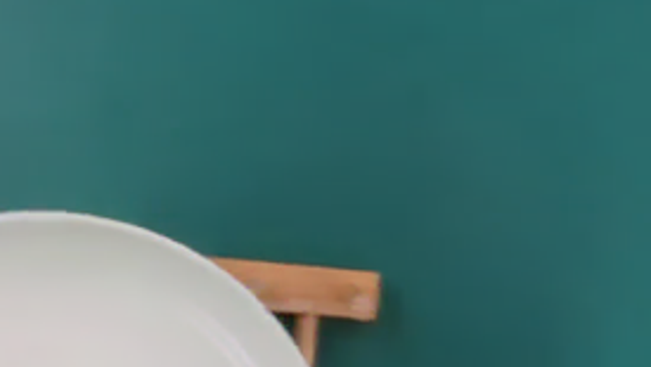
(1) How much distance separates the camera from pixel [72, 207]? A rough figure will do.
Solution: about 50 centimetres
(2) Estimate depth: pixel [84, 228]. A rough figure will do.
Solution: about 37 centimetres
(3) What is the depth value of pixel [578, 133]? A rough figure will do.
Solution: about 51 centimetres
